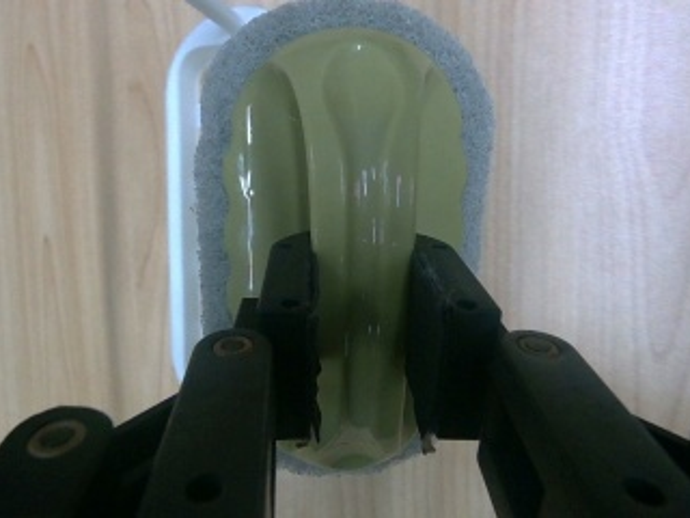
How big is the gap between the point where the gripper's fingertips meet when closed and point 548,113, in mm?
118

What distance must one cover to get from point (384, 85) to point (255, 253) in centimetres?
4.7

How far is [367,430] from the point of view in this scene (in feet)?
0.329

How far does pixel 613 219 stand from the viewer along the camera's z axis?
0.182m

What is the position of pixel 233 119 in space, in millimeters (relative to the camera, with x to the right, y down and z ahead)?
(-25, -31, 101)

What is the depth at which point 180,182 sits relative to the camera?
0.665 feet

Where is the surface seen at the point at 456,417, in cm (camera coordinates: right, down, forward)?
(1.9, 2.7, 8.2)

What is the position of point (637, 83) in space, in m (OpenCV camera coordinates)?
(0.105, -0.064, 0.175)

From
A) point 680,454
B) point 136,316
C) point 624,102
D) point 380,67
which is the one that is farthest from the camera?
point 136,316

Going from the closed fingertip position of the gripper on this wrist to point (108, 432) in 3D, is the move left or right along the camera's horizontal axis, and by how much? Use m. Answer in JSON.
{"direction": "left", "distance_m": 0.033}

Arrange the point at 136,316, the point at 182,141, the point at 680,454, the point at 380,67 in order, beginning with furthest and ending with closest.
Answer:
the point at 136,316 > the point at 182,141 > the point at 380,67 > the point at 680,454

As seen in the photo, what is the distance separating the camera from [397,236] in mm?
95

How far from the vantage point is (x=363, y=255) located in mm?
95

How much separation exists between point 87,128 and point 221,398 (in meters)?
0.216

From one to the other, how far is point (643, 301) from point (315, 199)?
0.150 metres

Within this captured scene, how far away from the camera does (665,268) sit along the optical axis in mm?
180

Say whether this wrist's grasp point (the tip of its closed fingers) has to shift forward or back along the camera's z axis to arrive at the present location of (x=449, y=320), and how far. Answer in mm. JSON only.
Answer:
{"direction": "back", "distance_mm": 34}

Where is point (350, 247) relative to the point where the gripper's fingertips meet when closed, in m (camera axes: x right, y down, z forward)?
(-0.002, -0.004, -0.017)

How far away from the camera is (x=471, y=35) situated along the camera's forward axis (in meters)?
0.186

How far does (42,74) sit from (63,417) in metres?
0.235

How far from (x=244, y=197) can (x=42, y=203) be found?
7.46 inches

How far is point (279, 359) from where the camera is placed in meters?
0.077

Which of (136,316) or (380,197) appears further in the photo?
(136,316)

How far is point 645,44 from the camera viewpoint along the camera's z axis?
173 millimetres

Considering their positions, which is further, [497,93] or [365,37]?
[497,93]

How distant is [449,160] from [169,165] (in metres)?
0.141

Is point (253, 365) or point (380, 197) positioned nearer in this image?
point (253, 365)
